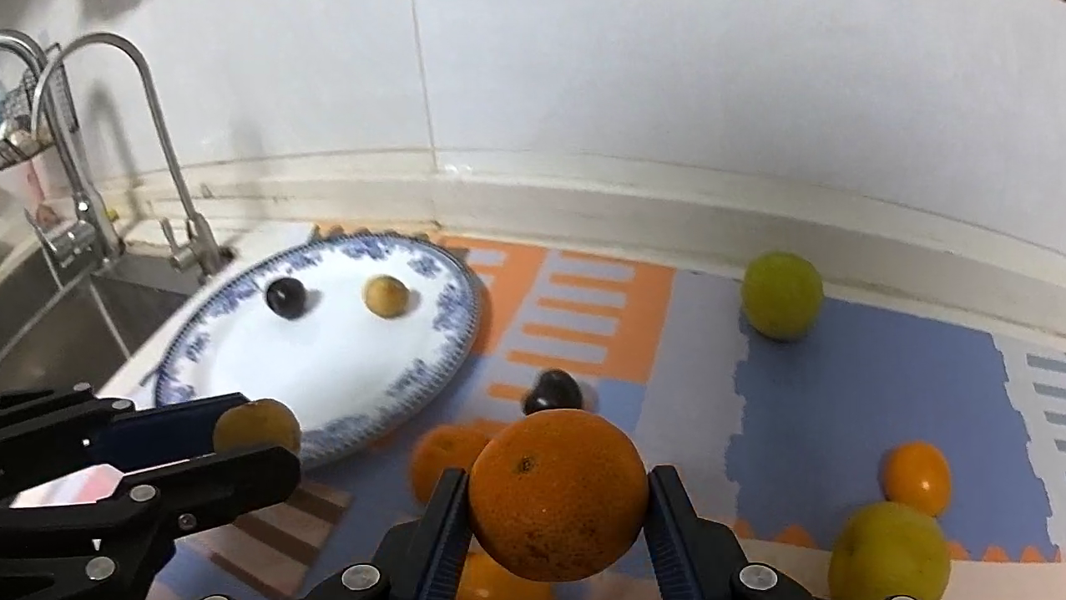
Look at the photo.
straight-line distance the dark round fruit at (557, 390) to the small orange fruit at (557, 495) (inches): 5.2
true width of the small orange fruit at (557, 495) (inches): 1.5
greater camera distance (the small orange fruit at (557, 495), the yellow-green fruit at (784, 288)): yellow-green fruit
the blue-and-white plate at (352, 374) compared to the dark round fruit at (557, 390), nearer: dark round fruit
